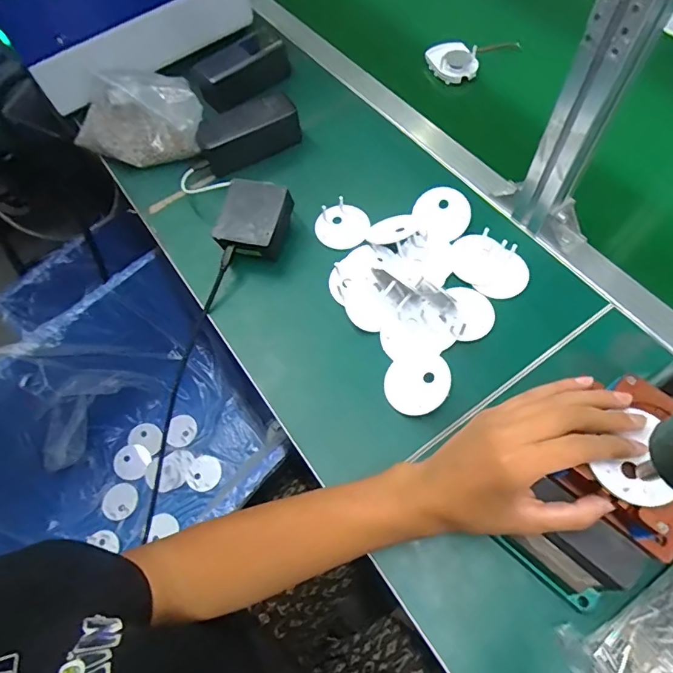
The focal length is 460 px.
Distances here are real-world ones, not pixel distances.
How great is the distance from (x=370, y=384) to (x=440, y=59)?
0.48 metres

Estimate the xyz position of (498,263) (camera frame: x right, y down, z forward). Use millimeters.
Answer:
(172, -78, 495)

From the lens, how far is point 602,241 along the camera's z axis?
0.99 meters

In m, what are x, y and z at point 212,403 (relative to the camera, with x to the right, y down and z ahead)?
(-0.236, 0.127, 0.882)

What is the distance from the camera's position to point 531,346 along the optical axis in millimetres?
458

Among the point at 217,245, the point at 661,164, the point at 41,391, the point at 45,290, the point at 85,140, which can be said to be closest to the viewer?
the point at 217,245

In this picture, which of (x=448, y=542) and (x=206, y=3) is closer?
(x=448, y=542)

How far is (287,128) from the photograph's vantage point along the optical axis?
22.80 inches

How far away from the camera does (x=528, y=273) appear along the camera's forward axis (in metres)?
0.49

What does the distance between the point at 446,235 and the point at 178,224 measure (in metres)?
0.31

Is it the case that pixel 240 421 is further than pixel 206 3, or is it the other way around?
pixel 240 421

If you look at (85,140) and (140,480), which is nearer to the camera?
(85,140)

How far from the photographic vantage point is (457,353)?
0.45 metres

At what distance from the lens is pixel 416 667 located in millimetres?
458

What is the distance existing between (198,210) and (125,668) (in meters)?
0.43

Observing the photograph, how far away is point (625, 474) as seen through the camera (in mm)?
301

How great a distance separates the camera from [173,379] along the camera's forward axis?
0.85m

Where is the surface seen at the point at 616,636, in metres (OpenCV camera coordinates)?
(0.209, 0.224, 0.346)

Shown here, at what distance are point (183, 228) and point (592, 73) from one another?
42.2 cm

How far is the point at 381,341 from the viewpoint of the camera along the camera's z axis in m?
0.47

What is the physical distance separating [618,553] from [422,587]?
0.14 m

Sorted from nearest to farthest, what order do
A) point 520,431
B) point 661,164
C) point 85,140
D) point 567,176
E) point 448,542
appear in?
point 520,431 → point 448,542 → point 567,176 → point 85,140 → point 661,164

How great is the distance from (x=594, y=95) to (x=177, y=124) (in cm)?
42.0
